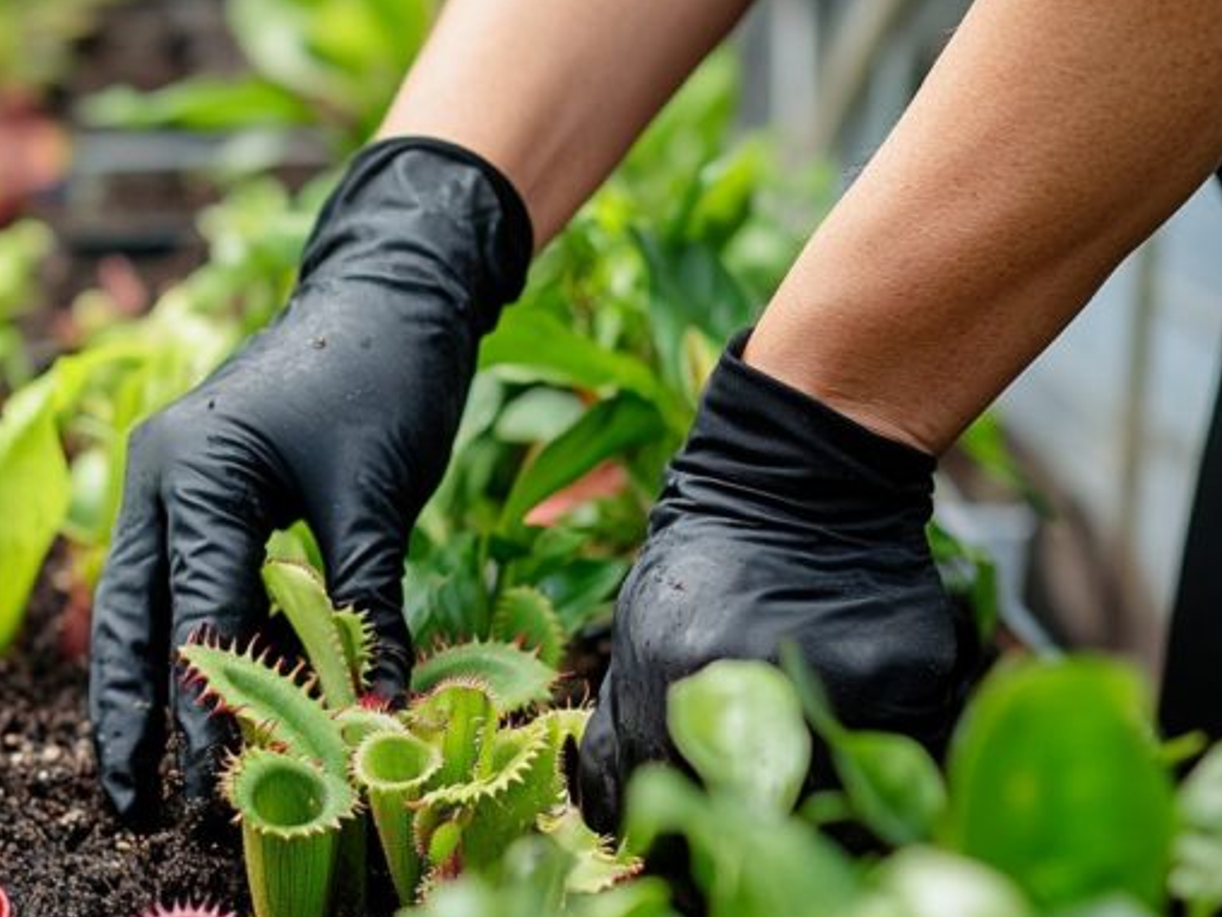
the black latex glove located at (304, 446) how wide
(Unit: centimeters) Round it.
8 cm wide.
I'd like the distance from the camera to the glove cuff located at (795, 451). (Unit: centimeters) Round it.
85 cm or so.
